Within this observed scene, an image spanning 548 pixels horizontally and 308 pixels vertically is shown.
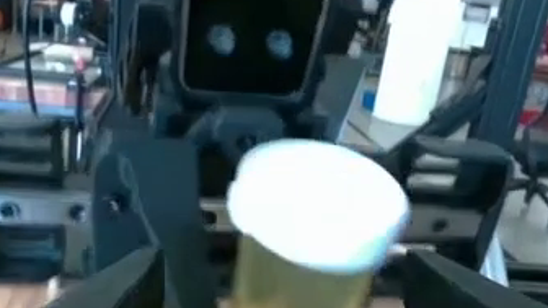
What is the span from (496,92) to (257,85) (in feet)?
1.346

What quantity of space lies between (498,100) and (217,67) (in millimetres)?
425

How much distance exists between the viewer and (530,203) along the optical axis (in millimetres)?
3652

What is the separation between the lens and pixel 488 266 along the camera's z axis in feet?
1.774

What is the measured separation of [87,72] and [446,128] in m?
1.217

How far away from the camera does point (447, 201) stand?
0.186 meters

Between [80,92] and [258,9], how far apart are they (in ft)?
4.411

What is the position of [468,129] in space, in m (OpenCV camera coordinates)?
(0.194, -0.024, 0.539)

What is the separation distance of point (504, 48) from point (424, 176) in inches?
15.15

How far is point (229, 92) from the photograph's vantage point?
0.181 meters

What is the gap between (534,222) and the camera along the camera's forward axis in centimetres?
335.3

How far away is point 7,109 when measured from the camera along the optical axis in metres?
1.441

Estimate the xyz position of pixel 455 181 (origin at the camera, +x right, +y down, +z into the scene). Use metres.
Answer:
(0.063, 0.010, 0.188)

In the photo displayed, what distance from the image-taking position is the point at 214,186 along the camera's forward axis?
0.555ft

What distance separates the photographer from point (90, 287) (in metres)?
0.081

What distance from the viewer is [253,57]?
178 mm

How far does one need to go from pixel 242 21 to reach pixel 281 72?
2.3 cm

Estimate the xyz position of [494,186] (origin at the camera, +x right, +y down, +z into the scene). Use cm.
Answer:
(7.7, 1.2, 18.9)
